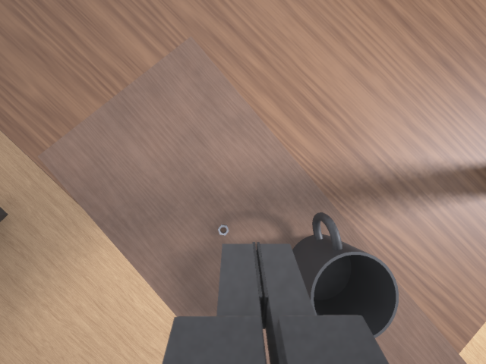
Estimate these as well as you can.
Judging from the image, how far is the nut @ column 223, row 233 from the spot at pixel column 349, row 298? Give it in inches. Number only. 7.1
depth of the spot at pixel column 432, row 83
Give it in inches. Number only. 13.2
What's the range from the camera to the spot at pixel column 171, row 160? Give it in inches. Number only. 11.9
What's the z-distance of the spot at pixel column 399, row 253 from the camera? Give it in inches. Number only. 12.7
